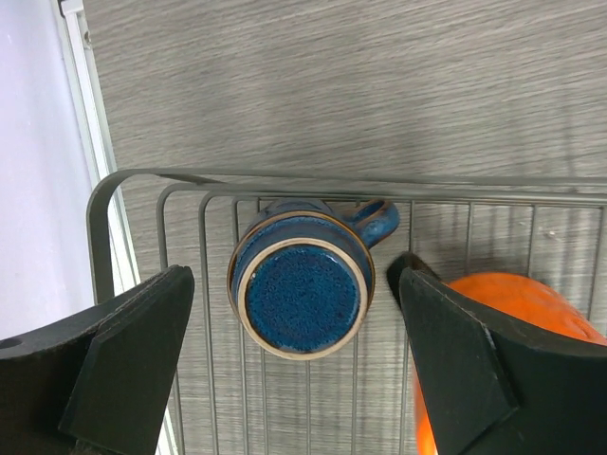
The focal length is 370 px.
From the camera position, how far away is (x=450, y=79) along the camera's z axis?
20.6 centimetres

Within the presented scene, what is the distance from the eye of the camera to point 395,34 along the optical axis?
0.209m

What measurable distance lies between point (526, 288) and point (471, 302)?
8.4 cm

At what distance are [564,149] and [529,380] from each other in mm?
179

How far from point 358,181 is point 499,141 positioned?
0.266 feet

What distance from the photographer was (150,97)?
0.257m

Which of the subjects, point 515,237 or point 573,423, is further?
point 515,237

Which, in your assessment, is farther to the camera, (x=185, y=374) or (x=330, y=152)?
(x=185, y=374)

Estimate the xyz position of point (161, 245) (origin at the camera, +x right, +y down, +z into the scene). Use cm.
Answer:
(-10.6, 1.2, 27.6)

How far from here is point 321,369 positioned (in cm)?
26.0

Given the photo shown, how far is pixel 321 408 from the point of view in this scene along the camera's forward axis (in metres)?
0.266

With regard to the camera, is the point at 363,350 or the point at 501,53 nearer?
the point at 501,53

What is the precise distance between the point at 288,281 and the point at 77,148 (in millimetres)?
276

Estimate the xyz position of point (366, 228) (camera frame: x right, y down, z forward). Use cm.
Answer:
(2.9, 0.0, 17.5)

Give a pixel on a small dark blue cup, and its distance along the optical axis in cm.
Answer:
(301,296), 14.2 cm

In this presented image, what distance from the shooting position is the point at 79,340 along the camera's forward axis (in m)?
0.074

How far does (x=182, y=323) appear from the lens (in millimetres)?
136

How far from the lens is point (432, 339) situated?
0.114 m
